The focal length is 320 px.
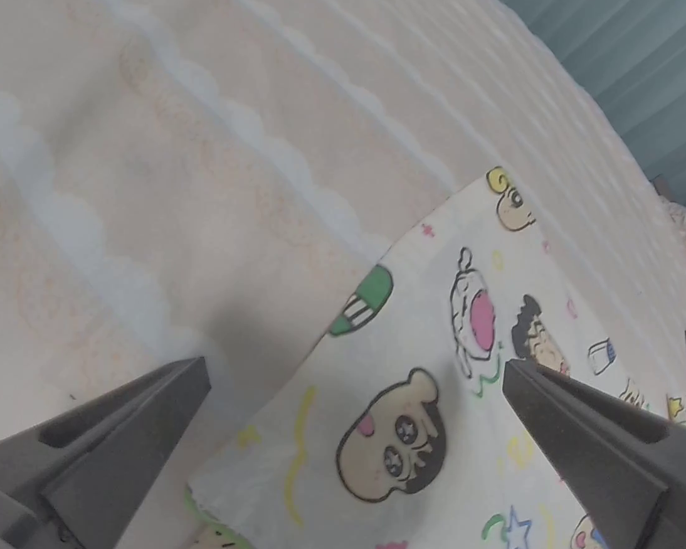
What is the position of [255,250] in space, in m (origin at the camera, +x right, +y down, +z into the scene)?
(-0.030, -0.008, 0.109)

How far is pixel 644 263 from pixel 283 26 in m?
0.546

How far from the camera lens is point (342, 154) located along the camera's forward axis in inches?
5.65

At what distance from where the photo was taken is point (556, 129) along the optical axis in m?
0.355

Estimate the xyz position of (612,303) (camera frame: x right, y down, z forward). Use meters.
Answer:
(0.248, 0.038, 0.252)

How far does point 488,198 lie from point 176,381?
0.572 feet

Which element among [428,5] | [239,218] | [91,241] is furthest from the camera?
[428,5]

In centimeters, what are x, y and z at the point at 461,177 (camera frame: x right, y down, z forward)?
(7.3, -5.7, 18.6)

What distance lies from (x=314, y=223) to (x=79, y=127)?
0.308 ft

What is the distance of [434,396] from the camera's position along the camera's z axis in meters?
0.117

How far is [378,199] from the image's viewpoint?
0.145 metres

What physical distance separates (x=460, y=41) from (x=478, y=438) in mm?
379

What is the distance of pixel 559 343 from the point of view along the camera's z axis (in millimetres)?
176

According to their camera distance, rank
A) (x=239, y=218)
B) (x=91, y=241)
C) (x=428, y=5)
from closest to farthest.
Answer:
(x=91, y=241)
(x=239, y=218)
(x=428, y=5)

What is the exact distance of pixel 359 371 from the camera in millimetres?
108

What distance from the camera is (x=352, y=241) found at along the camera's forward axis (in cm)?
13.0

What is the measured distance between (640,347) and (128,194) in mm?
422

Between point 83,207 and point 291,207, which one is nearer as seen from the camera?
point 83,207

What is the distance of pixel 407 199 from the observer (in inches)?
6.08

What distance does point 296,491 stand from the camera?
8.7 cm

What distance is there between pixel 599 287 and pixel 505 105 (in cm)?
20.3

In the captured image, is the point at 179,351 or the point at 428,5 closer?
the point at 179,351

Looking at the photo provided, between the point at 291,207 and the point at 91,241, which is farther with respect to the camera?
the point at 291,207
